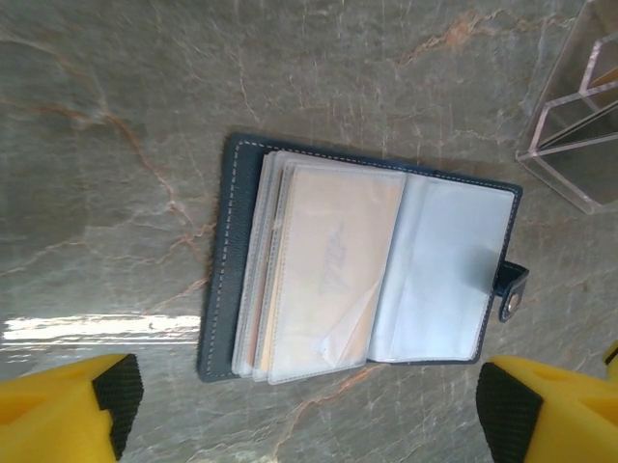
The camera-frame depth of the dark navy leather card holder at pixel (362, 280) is one hundred seventy-three millimetres.
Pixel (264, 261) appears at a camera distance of one hundred forty-nine millimetres.
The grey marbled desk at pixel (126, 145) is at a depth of one hundred twenty-five millimetres.
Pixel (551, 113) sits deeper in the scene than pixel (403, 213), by thirty-two millimetres.
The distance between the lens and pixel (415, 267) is one hundred eighty-seven millimetres.
